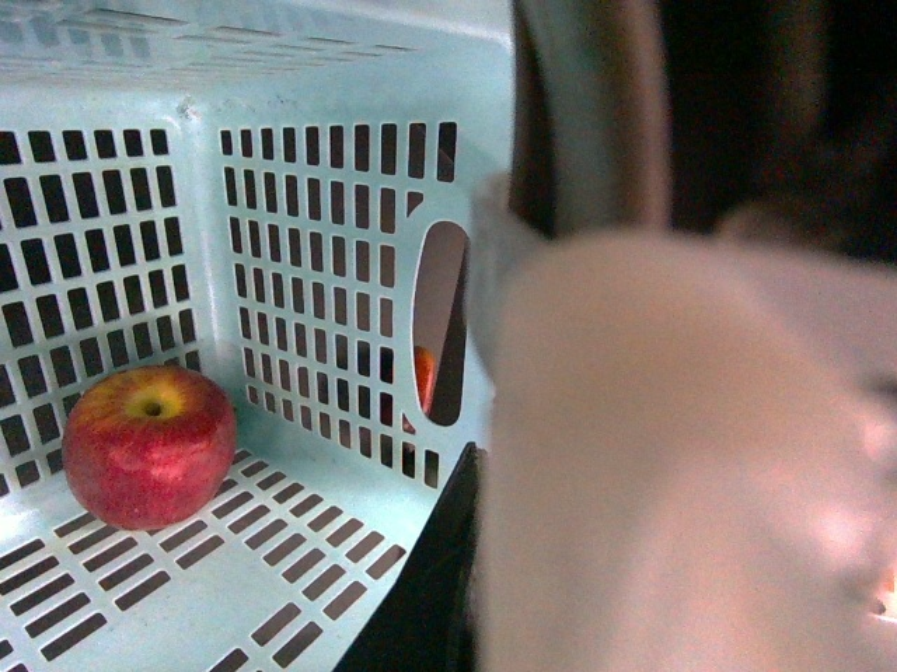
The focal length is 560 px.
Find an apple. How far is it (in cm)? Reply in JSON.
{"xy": [147, 445], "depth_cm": 26.0}
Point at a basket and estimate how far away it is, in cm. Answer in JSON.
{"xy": [324, 280], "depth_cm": 28.3}
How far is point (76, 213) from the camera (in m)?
0.259
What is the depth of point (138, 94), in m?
0.264
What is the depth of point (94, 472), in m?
0.254
